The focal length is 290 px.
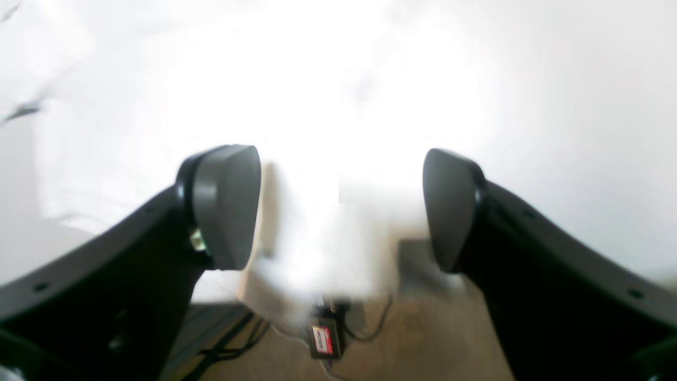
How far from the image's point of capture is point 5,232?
0.229 metres

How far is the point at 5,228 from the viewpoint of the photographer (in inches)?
9.03
